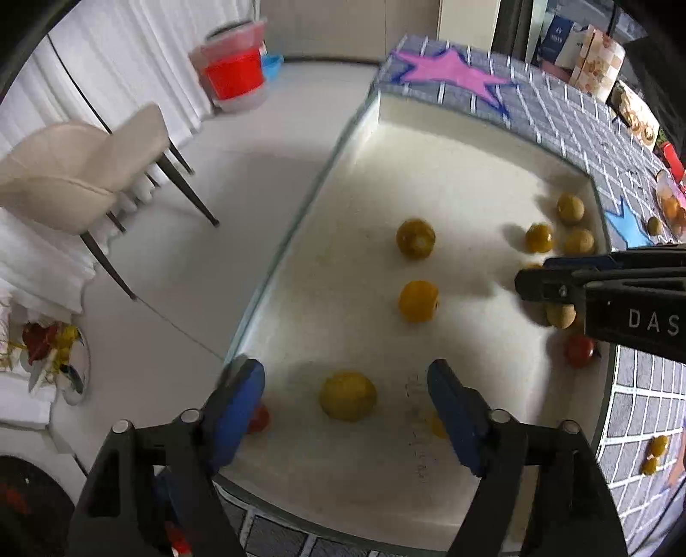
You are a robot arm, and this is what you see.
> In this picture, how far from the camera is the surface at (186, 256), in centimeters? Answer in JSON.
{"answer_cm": 83}
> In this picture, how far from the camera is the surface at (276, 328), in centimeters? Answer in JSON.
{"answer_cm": 15}
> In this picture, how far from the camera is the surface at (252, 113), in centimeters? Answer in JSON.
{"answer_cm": 110}
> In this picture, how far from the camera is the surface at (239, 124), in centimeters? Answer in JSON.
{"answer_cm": 108}
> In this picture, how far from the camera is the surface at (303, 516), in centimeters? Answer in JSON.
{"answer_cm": 9}
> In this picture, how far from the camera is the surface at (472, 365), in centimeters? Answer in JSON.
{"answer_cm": 13}
